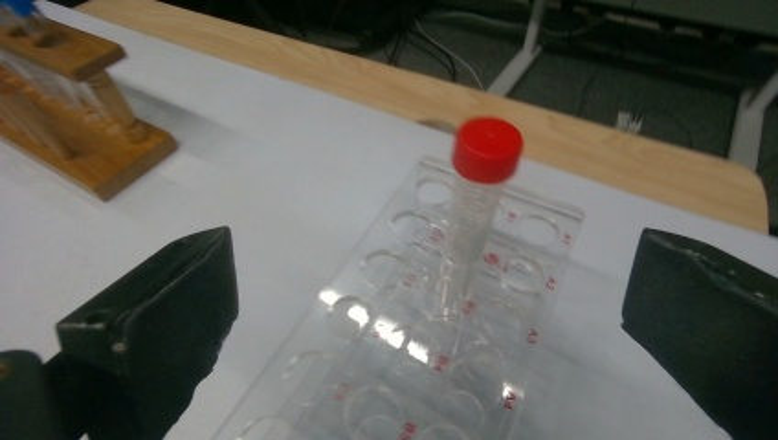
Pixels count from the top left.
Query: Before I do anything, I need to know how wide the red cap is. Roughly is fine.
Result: Approximately 19 millimetres.
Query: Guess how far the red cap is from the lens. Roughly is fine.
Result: Approximately 119 millimetres.
